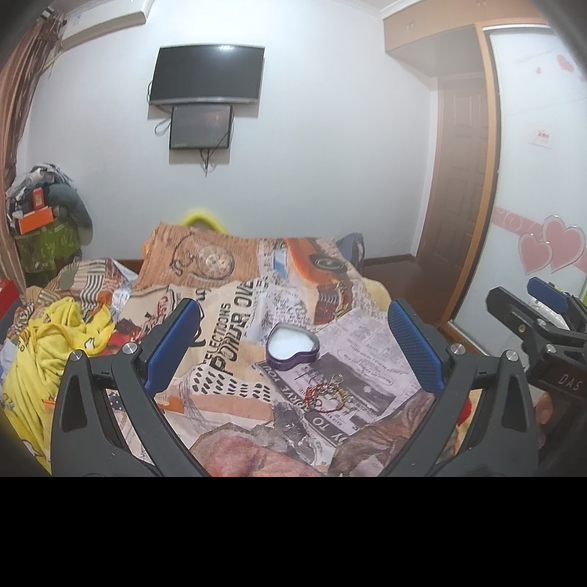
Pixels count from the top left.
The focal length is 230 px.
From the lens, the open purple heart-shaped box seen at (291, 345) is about 38.6 cm away.
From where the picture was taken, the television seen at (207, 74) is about 106.6 cm away.
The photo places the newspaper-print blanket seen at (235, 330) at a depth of 40.4 cm.
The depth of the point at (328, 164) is 160.9 cm.
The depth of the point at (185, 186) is 134.6 cm.
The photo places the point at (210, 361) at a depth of 29.5 cm.
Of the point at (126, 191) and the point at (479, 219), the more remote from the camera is the point at (126, 191).
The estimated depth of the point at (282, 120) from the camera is 139.7 cm.
